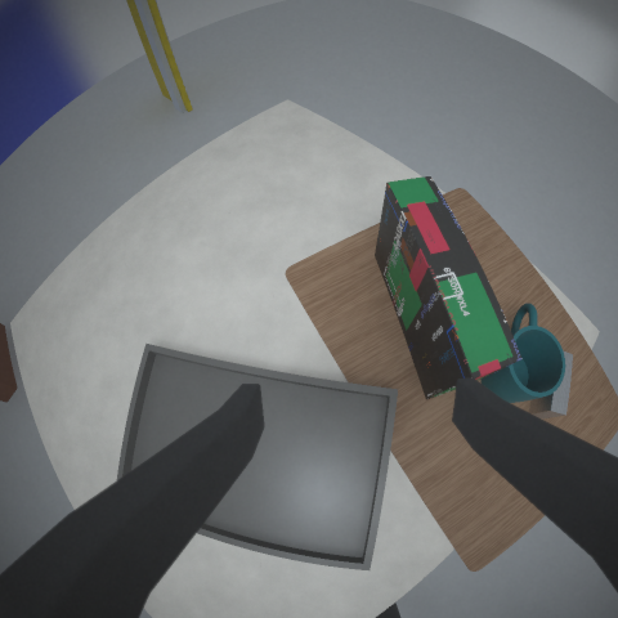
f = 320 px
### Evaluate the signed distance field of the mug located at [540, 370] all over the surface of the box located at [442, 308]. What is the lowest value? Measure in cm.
approx. 2.1 centimeters

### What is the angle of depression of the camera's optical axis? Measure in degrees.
approx. 67°

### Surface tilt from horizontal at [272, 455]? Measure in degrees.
approx. 0°

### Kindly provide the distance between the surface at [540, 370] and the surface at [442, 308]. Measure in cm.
approx. 17.5 centimeters

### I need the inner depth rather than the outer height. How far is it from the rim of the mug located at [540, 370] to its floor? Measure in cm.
approx. 6.5 centimeters

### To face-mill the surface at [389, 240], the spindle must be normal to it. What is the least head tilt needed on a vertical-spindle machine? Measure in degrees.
approx. 90°

